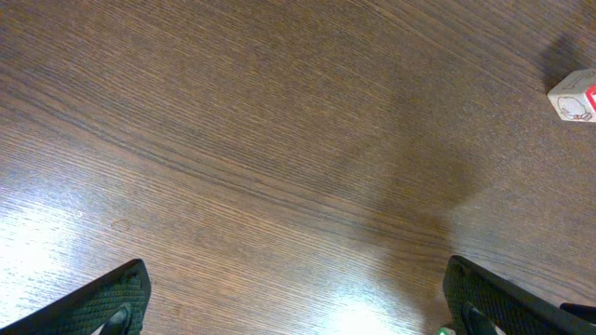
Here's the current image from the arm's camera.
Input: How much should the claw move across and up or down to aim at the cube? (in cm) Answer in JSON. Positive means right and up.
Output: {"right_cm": 21.2, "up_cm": 2.0}
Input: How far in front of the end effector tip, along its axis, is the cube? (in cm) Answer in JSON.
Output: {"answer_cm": 16.2}
